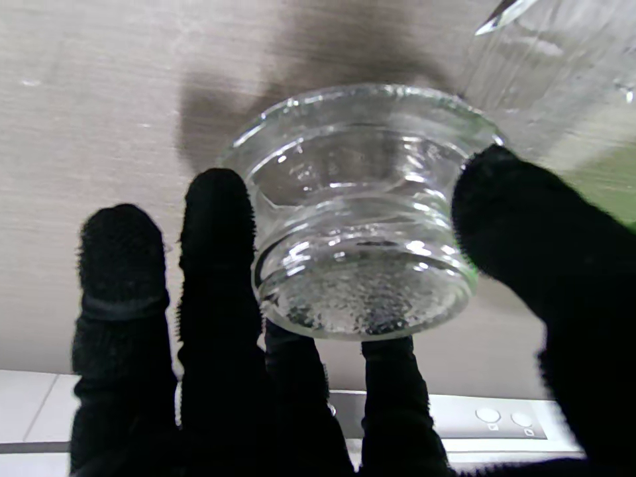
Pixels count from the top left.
Say the depth of point (x=509, y=122). Give it in cm. Round it.
11 centimeters

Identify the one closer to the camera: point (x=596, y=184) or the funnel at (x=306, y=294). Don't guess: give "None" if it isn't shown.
None

What's the z-distance of point (x=464, y=31) from the camera (cm)? Round it.
9 centimeters

